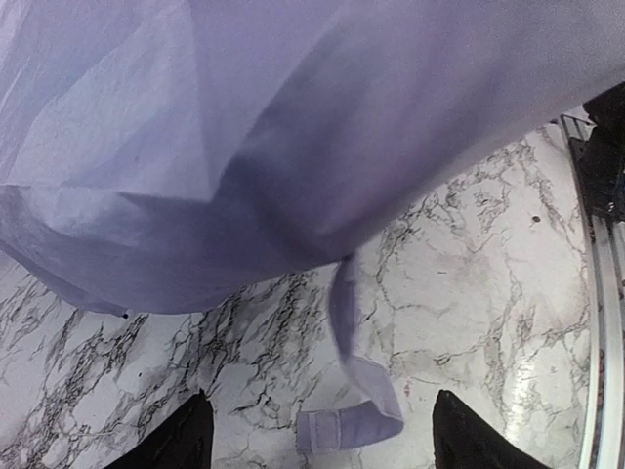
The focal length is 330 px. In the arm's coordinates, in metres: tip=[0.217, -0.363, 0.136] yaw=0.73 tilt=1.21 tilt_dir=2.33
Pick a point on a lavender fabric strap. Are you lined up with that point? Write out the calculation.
Lavender fabric strap: pixel (374, 420)
Spot straight below the gripper: (341, 459)
Gap right in the image ≈ 0.024 m
Gap up in the image ≈ 0.025 m
Image right, in the arm's axes = (cos(yaw), sin(yaw)) = (cos(0.73), sin(0.73)) = (0.745, 0.667)
Image up, in the arm's axes = (-sin(yaw), cos(yaw)) = (-0.667, 0.745)
Move = gap right × image right + gap up × image up = 0.024 × (0.745, 0.667) + 0.025 × (-0.667, 0.745) = (0.001, 0.035) m
Target = tip + move = (0.217, -0.363) + (0.001, 0.035) = (0.218, -0.328) m
Distance to move = √(0.001² + 0.035²) = 0.035 m
Lined up (within 0.02 m)? 0.035 ≥ 0.02, so no
